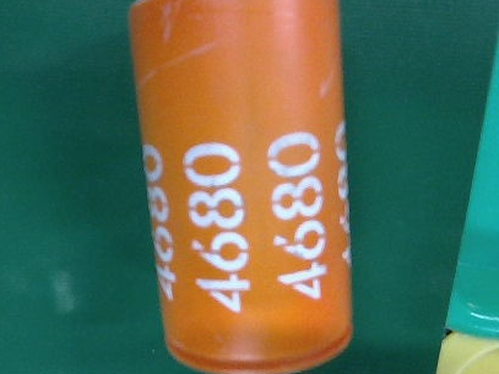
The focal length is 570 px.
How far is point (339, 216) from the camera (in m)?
0.13
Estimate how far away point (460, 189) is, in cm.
15.5
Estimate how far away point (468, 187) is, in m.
0.15
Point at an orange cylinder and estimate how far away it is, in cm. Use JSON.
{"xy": [238, 71], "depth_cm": 11.2}
